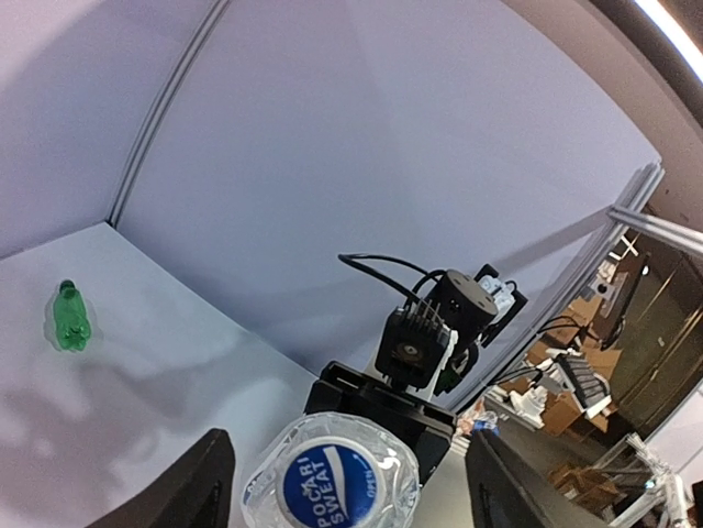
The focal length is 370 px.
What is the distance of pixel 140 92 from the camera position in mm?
665

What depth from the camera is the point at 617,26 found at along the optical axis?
5.234ft

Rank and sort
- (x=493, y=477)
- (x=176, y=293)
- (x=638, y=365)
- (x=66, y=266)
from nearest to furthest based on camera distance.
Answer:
(x=493, y=477), (x=66, y=266), (x=176, y=293), (x=638, y=365)

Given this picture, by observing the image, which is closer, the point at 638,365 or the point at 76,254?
the point at 76,254

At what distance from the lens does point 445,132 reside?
729 millimetres

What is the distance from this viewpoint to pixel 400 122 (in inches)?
28.88

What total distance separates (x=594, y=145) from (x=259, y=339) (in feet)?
3.015

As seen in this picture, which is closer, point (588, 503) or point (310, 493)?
point (310, 493)

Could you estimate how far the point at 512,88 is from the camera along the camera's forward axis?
0.683 meters

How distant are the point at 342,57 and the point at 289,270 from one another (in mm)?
481

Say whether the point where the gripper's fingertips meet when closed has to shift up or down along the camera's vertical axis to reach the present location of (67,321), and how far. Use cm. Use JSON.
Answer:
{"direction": "down", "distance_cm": 4.5}

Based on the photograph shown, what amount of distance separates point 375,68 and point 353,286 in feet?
1.559

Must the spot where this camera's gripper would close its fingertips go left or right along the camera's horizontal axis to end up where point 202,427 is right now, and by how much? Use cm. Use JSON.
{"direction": "left", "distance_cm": 24.0}

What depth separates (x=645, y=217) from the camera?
601 millimetres

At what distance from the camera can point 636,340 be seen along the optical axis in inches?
139.49

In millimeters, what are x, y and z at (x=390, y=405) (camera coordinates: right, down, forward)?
(27, 95, 229)

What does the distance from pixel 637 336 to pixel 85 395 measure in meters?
5.020

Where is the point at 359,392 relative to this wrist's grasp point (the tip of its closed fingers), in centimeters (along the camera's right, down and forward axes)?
(0.7, 3.5, 14.2)

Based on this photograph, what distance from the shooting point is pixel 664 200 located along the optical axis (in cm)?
282.1

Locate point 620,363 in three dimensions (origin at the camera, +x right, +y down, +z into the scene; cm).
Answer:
(332.0, 128.5, 363.3)

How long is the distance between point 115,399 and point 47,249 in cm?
37.5

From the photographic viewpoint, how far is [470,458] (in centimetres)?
9.1

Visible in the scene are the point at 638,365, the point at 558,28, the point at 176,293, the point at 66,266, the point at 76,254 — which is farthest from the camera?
the point at 638,365

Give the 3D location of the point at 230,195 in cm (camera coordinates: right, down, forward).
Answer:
(-26.8, -14.2, 81.0)

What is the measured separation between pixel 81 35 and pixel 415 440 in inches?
27.05

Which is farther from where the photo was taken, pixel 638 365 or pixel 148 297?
pixel 638 365

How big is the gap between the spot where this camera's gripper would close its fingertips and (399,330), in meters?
0.111
